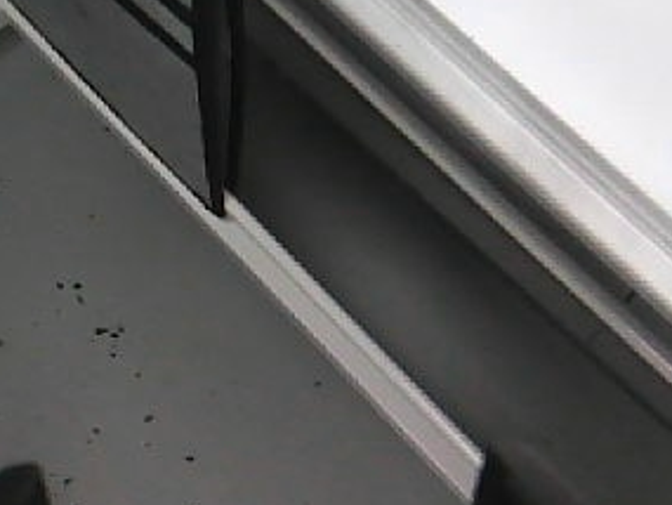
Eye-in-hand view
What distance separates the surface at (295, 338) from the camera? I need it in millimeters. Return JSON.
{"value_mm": 1136}
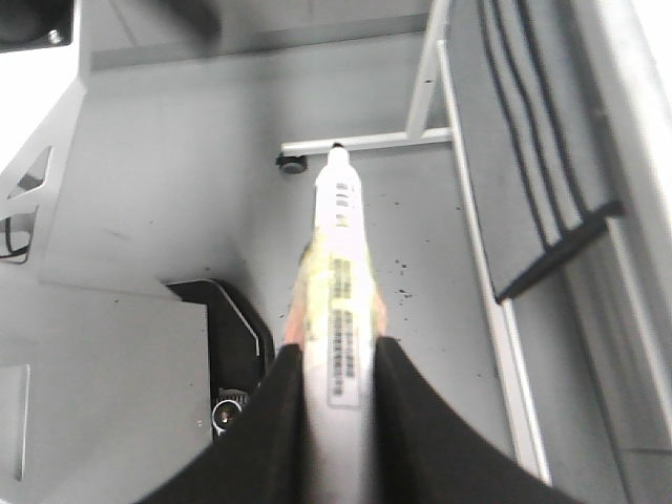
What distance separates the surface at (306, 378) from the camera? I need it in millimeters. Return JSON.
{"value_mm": 101}
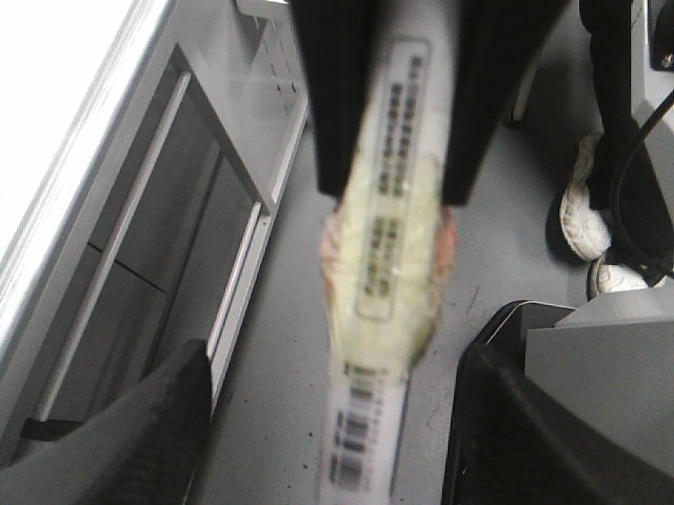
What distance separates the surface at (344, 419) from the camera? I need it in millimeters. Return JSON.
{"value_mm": 88}
